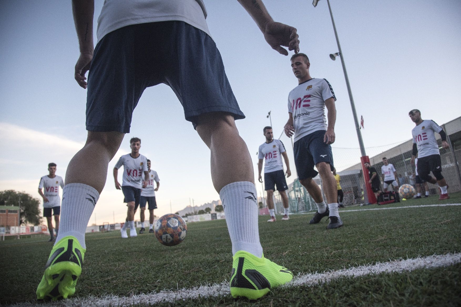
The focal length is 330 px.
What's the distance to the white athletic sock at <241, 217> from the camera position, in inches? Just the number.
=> 34.6
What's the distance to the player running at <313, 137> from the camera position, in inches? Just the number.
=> 101.2
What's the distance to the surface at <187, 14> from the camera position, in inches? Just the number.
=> 41.2
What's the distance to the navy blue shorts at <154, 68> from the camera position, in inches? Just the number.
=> 45.0
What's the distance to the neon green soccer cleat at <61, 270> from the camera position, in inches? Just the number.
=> 33.3
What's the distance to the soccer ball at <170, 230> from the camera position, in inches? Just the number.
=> 89.8
